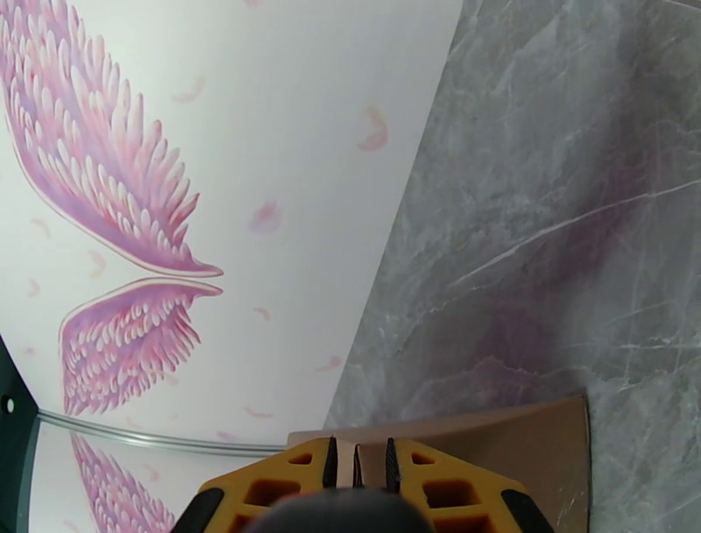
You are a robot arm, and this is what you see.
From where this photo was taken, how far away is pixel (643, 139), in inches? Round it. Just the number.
7
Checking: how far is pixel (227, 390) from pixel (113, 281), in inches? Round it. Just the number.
15
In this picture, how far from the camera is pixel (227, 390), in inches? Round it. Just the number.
31
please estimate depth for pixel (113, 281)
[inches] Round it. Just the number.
22
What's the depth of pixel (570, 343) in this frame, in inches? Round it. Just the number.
9
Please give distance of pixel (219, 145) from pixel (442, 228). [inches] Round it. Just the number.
13
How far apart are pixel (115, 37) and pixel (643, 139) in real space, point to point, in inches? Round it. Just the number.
23
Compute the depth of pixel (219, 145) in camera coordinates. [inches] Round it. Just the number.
19
